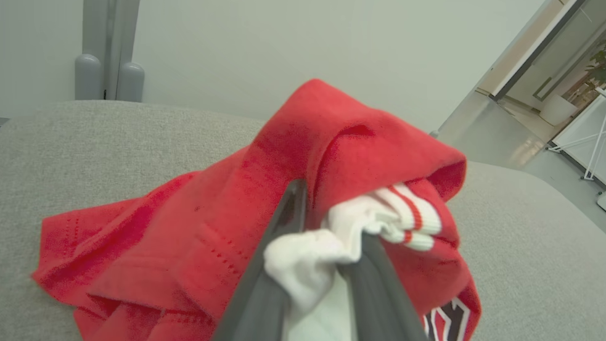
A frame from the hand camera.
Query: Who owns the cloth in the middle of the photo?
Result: Can't tell from the photo.
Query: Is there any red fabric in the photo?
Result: Yes, there is red fabric in view.
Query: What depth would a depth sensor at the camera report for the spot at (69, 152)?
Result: 9.6 inches.
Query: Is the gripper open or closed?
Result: The gripper looks closed on some cloth.
